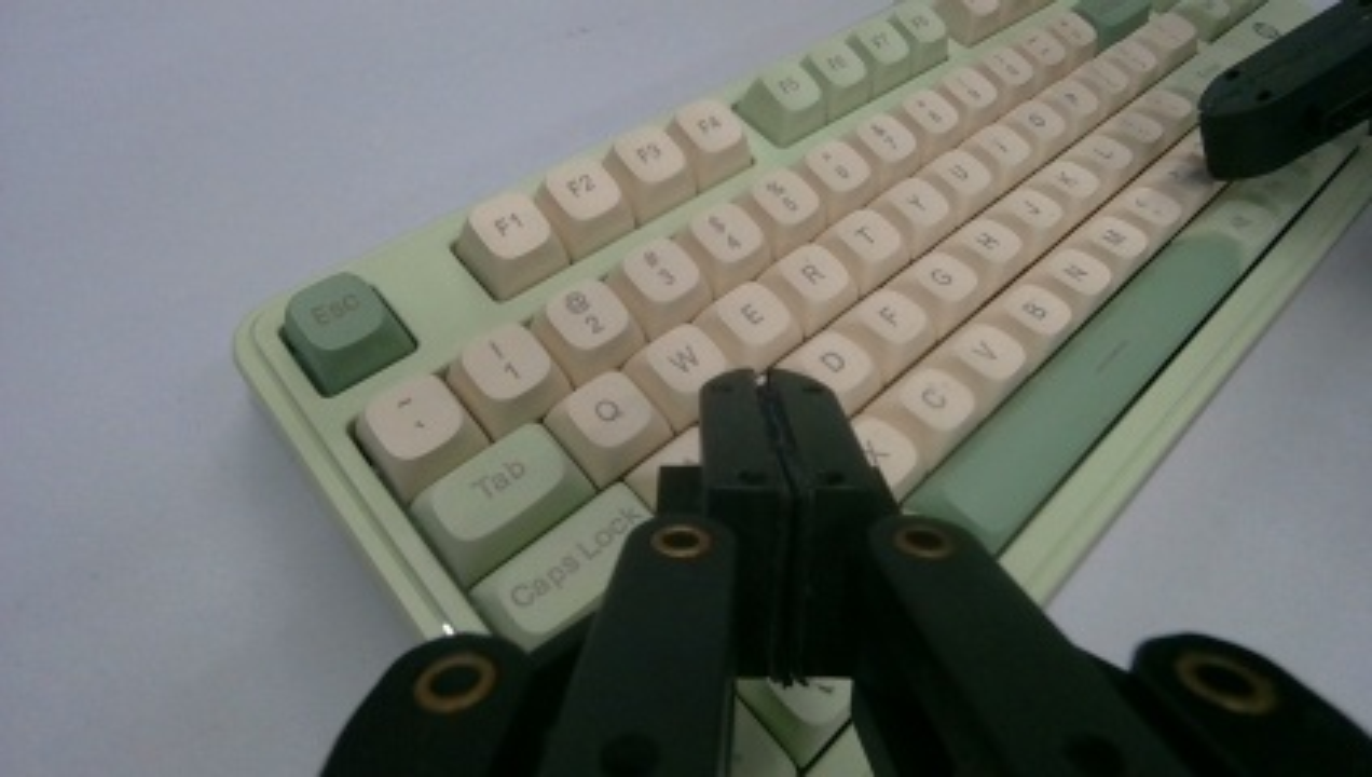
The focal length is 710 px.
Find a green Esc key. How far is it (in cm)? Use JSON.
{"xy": [344, 331], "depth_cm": 12.8}
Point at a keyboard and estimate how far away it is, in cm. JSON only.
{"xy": [927, 221], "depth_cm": 16.8}
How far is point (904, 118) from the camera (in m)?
0.19
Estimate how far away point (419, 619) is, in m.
0.11
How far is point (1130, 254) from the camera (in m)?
0.17
